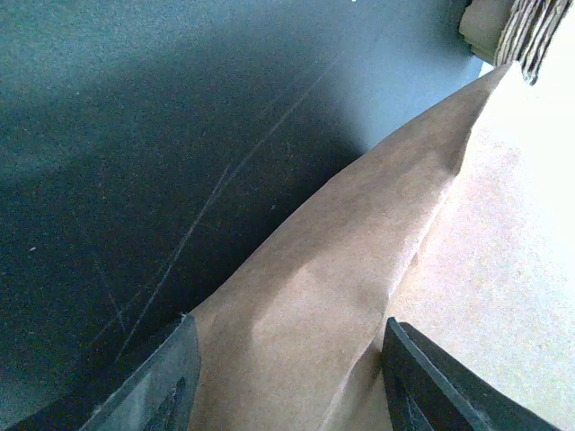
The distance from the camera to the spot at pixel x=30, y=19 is 6.3cm.
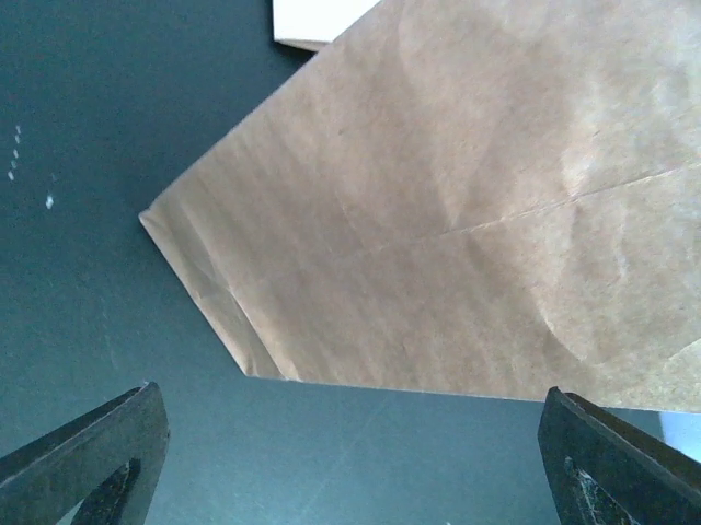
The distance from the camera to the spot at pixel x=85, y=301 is 23.1cm.
